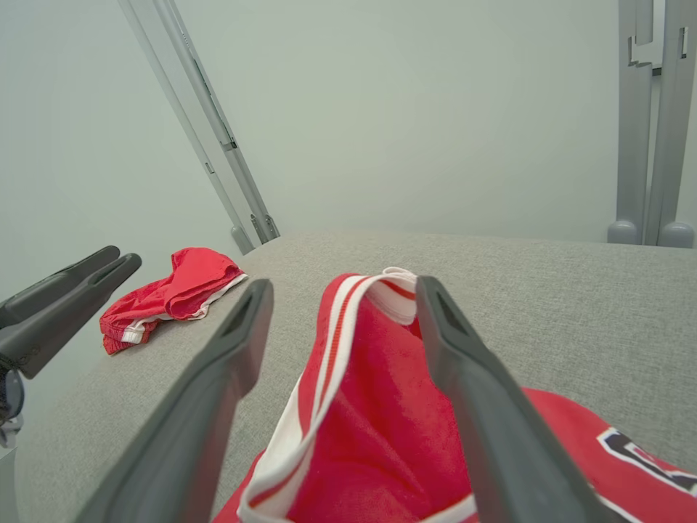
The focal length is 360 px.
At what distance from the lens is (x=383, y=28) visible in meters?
0.64

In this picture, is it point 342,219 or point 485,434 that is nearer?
point 485,434

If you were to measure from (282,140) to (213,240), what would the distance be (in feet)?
1.30

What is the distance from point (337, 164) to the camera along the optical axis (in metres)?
0.89

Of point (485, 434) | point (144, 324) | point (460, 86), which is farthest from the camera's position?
point (460, 86)

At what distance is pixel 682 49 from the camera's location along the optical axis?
42.9cm

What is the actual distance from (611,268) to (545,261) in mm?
50

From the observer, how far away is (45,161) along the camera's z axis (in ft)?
2.65

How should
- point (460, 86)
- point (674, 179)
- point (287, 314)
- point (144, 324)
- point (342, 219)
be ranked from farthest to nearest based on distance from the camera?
point (342, 219), point (460, 86), point (674, 179), point (144, 324), point (287, 314)

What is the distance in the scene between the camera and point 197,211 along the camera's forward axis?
1081 millimetres

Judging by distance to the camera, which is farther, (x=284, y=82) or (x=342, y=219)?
(x=342, y=219)

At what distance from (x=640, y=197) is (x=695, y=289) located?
358mm

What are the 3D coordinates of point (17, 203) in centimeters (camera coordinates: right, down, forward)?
(-77.0, -13.6, 78.5)

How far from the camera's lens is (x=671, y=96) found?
18.13 inches

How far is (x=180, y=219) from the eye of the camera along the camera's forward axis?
3.445ft

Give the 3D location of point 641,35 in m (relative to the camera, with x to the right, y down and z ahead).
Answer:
(0.365, -0.282, 0.445)

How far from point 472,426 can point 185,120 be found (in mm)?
1157

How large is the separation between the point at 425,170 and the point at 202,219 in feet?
2.31

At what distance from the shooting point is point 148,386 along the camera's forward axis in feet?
1.20

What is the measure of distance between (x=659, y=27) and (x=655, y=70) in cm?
4.9

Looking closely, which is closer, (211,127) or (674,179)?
(674,179)

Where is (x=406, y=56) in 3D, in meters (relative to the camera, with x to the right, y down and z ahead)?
(0.104, -0.366, 0.642)

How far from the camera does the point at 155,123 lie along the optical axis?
96.5cm
